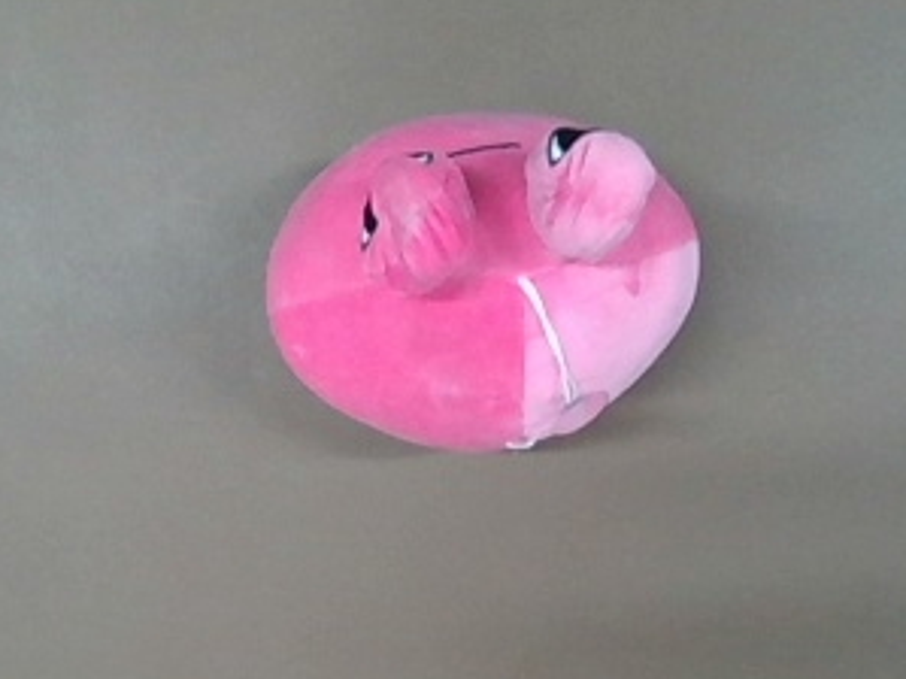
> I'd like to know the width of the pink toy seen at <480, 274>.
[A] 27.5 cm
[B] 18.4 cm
B
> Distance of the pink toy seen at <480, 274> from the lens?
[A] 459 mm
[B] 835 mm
A
